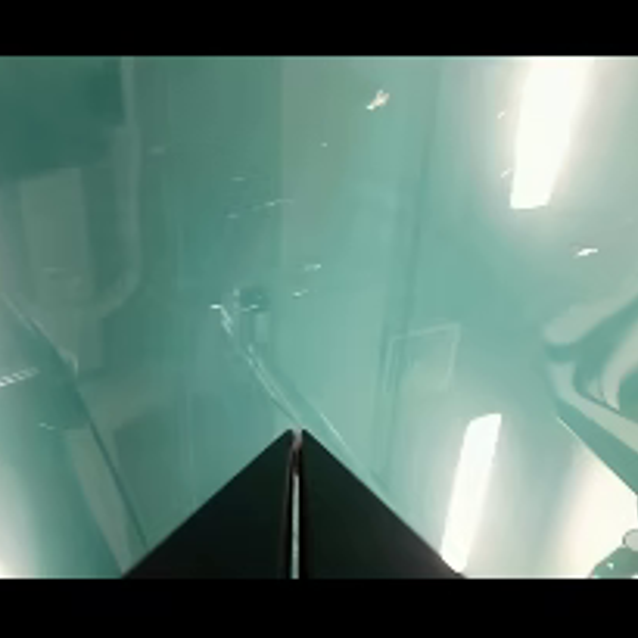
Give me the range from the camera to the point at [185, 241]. 0.242 m
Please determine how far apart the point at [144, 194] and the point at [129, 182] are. 0.006 m
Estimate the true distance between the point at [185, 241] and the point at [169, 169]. 0.025 m
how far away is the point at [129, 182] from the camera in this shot 0.226 m
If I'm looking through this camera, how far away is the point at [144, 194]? 0.230 m
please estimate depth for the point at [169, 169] 0.229 m
